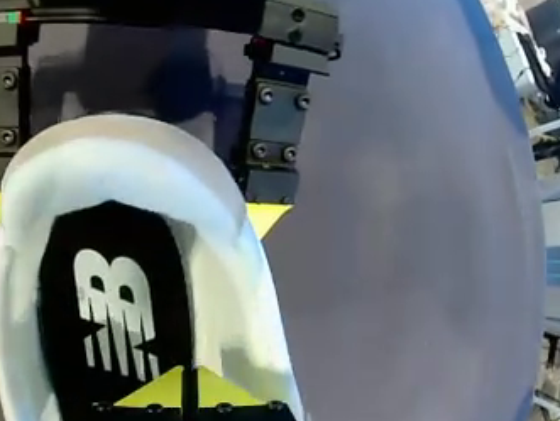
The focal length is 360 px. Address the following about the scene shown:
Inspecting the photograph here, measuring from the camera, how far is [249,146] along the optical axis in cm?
12.3

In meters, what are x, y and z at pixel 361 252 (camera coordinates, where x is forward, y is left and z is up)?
(0.209, -0.049, -0.024)

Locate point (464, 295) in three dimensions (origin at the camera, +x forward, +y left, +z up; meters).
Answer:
(0.246, -0.146, -0.060)

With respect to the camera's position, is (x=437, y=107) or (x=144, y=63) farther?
(x=437, y=107)

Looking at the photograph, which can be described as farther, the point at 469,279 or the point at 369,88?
the point at 469,279

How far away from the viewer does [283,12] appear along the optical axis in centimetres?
9.8

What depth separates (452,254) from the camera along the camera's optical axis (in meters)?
0.243

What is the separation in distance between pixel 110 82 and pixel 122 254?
101 mm

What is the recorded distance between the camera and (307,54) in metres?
0.109

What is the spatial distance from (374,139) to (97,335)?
0.193m

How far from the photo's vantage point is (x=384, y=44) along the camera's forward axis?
9.61 inches

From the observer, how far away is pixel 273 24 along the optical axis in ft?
0.324

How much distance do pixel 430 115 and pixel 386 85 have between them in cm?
4.5

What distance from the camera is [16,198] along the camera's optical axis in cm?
5.4

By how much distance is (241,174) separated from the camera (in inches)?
5.02

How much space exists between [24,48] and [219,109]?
110 millimetres

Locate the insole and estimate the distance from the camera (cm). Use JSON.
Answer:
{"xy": [112, 308], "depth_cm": 11.7}
